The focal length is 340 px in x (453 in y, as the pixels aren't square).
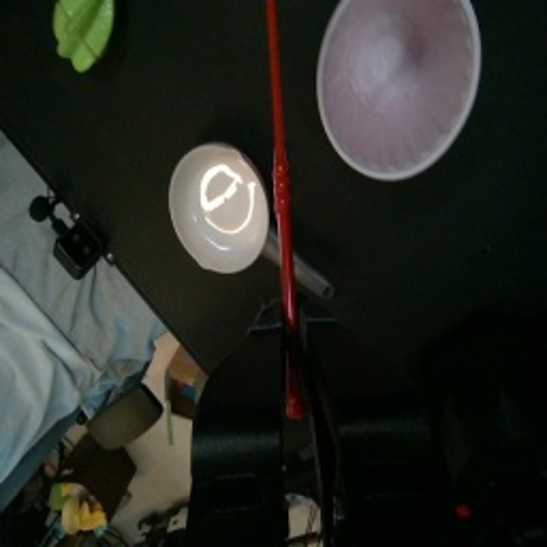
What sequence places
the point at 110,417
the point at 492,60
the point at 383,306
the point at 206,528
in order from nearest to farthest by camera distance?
the point at 206,528
the point at 492,60
the point at 383,306
the point at 110,417

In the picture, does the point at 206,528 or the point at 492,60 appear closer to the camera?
the point at 206,528

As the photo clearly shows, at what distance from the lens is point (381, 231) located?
364 millimetres

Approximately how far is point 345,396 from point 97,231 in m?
0.483

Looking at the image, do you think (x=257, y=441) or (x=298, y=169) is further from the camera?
(x=298, y=169)

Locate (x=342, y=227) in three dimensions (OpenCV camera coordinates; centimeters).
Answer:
(7.5, -3.7, 37.4)

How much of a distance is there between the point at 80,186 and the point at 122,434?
0.564 meters

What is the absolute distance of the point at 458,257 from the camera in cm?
35.3

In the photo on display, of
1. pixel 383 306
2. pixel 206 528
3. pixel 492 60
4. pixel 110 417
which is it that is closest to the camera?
pixel 206 528

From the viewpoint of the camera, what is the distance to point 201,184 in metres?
0.403

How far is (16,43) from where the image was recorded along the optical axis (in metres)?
0.398

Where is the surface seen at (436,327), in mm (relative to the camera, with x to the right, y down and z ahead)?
(187, 49, 387)

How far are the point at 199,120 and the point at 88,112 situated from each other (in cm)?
14.7

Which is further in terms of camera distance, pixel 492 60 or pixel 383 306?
pixel 383 306

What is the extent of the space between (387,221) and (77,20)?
351 mm

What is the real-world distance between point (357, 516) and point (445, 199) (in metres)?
0.324

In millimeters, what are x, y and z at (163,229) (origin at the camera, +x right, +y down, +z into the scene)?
(-148, -42, 445)

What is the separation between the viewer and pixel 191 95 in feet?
1.198

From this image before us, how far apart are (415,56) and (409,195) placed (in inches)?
4.03

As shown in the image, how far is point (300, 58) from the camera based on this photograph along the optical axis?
32.5 cm

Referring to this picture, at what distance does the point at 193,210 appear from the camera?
414 mm

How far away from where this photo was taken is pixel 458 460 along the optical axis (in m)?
0.366

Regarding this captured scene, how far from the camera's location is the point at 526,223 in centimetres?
32.4
